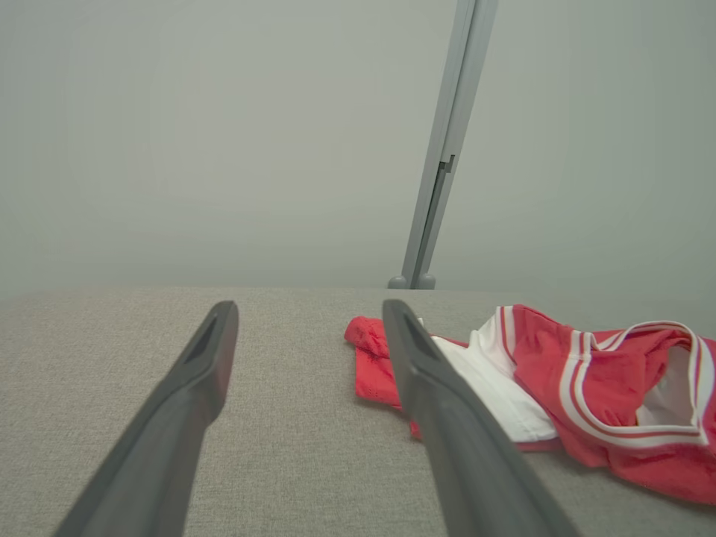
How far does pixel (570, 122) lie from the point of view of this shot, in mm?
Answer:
Approximately 749 mm
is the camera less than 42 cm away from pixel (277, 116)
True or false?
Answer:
False
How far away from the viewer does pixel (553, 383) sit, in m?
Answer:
Approximately 0.279 m
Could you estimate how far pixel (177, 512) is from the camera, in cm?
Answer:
Approximately 5.8 cm
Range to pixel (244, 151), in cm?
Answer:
Approximately 65.1 cm
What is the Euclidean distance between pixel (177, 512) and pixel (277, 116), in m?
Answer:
Approximately 0.664 m
